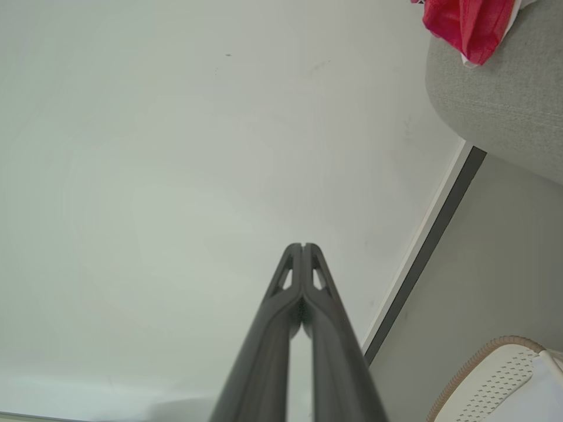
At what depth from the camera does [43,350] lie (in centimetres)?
85.9

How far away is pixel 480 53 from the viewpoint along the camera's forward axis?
213 mm

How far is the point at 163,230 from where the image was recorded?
2.311 ft

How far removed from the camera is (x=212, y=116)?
1.955ft

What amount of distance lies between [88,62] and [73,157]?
0.628 feet

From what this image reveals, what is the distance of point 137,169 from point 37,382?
859mm

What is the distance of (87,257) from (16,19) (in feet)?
1.60

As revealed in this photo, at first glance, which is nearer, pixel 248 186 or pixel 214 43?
pixel 214 43

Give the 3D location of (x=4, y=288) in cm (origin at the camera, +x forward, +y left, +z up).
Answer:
(75.2, 70.9, -19.8)

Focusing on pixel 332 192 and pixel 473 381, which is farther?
pixel 332 192

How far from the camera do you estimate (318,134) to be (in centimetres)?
61.4

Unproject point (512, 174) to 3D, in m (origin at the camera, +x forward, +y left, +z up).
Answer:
(0.553, -0.473, 0.076)

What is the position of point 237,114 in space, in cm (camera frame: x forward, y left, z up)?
(59.6, 8.7, 19.1)

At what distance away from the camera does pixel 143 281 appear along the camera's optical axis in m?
0.77

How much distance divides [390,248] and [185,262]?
53.5 cm

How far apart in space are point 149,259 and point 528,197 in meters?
0.85

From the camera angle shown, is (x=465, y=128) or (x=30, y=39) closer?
(x=465, y=128)

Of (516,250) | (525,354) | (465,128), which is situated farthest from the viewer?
(516,250)

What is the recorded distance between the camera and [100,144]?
61.4cm

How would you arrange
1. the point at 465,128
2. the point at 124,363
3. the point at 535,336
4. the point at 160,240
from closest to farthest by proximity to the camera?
the point at 465,128
the point at 535,336
the point at 160,240
the point at 124,363

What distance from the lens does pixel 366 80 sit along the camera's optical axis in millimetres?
571

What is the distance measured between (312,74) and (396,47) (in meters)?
0.17

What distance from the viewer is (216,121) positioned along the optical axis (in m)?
0.60
